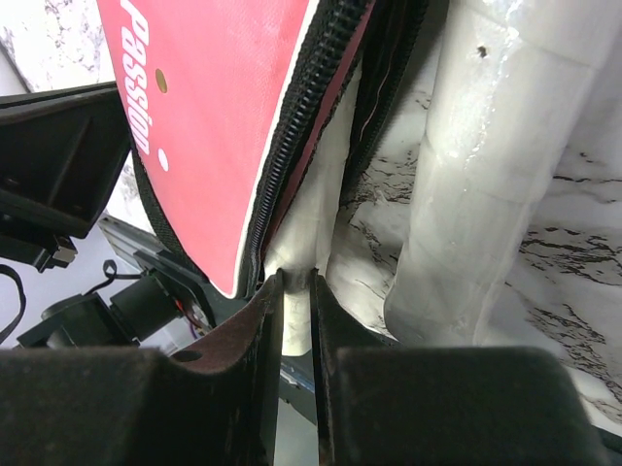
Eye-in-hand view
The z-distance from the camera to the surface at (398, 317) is 0.113 m.
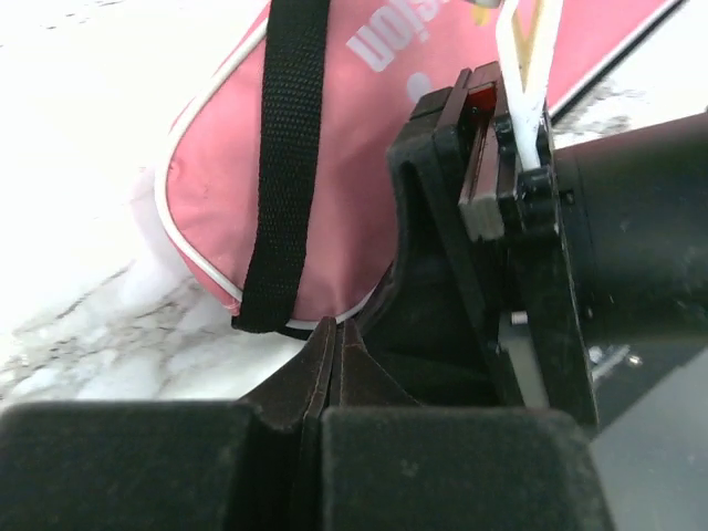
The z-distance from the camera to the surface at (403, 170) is 0.103 m.
